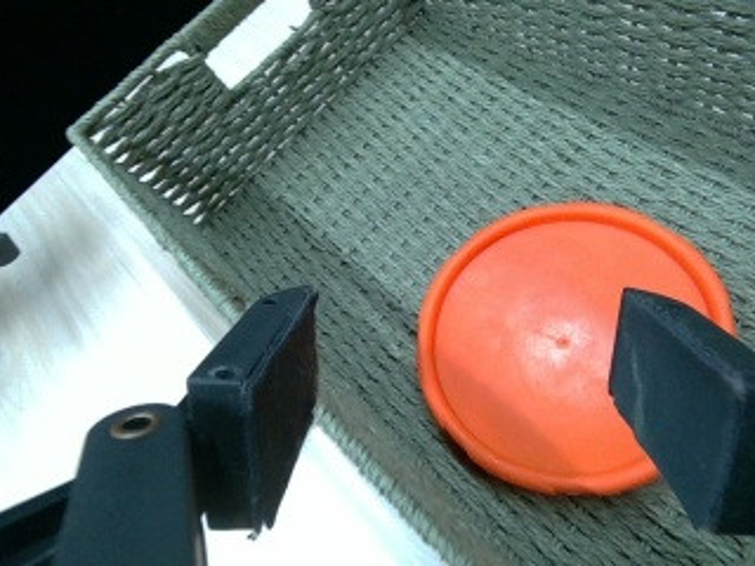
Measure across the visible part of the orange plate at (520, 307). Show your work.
True size ≈ 14.6 cm
Edges: (495, 472), (631, 213)
Apparent size = √((631 - 495)² + (472 - 213)²) = 293 px
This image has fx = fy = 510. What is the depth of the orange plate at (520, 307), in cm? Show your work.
Depth = focal length · true size / apparent size = 510 · 14.6 / 293 = 25.4 cm
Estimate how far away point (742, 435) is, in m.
0.068
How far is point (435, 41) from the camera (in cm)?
39.7
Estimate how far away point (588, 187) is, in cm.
30.4
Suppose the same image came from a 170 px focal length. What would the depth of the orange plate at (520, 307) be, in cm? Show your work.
Depth = focal length · true size / apparent size = 170 · 14.6 / 293 = 8.5 cm
